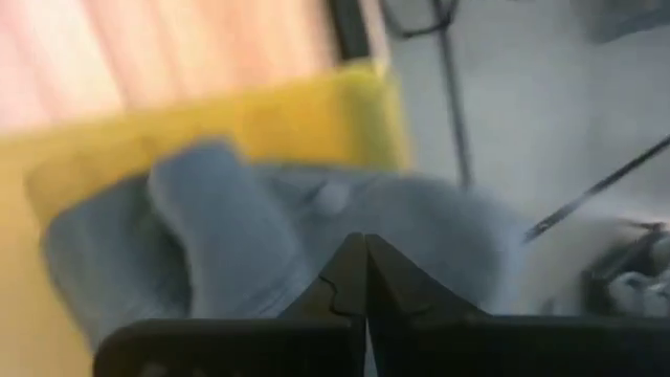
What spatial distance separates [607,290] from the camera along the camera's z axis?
2.31 meters

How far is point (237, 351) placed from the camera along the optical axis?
35 millimetres

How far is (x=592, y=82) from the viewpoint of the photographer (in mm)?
2058

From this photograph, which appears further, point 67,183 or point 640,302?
point 640,302

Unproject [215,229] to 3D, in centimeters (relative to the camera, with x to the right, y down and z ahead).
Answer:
(-4.5, 1.5, 12.9)

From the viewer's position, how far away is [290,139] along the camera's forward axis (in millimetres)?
215

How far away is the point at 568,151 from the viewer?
2.05 metres

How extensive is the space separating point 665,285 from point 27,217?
9.999 feet

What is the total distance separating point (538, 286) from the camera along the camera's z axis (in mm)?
2077

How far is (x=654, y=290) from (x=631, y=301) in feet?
0.51

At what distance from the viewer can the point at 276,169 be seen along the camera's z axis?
0.539 feet

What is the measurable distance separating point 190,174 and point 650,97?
3411 millimetres

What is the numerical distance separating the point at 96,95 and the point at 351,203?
0.14 metres

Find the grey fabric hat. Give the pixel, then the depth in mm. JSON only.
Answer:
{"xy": [294, 241], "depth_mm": 144}

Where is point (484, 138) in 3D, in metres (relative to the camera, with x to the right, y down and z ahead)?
(0.734, -0.253, 1.641)

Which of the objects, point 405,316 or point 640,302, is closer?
point 405,316

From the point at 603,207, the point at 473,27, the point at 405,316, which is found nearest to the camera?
the point at 405,316

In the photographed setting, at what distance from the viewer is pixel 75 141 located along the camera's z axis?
166 millimetres
